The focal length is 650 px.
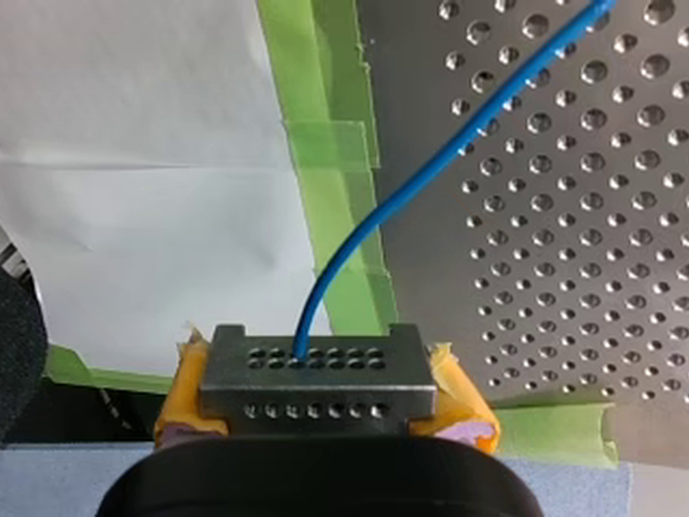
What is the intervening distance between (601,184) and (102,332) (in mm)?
370

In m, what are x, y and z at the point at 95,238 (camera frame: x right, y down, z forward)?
(-0.165, -0.014, 0.421)

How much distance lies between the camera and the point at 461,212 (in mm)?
311

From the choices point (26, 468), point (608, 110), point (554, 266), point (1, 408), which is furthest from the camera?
point (26, 468)

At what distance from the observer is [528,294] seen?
1.095ft

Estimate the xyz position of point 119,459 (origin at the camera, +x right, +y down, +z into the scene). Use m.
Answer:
(-0.173, 0.155, 0.487)

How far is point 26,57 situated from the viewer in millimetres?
335

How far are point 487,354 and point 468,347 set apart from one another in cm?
1.1

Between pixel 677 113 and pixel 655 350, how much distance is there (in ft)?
0.442

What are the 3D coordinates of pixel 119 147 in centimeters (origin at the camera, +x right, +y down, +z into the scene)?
(-12.5, -6.2, 35.5)

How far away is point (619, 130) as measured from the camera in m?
0.264

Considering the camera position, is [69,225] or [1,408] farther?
[1,408]

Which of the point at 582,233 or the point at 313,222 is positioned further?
the point at 313,222

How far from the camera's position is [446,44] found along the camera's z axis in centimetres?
25.8

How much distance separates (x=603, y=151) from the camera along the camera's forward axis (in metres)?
0.272

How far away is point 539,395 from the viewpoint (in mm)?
385

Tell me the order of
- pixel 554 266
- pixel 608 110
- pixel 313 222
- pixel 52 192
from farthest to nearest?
pixel 52 192 > pixel 313 222 > pixel 554 266 > pixel 608 110

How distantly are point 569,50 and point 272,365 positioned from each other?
0.190 meters

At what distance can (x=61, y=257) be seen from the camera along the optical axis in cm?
45.3

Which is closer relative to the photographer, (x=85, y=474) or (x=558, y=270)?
(x=558, y=270)

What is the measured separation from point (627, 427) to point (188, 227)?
0.280m

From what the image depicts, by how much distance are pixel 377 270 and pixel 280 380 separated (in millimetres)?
241

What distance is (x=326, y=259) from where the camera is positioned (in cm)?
35.7
